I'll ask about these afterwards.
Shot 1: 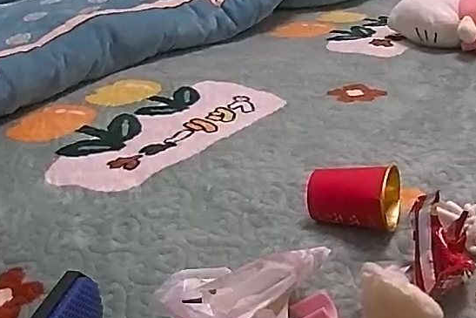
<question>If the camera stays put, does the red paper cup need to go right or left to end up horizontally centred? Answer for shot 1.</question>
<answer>left</answer>
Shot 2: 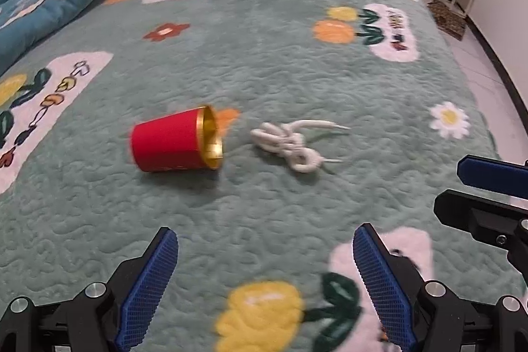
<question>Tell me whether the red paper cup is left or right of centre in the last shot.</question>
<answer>left</answer>
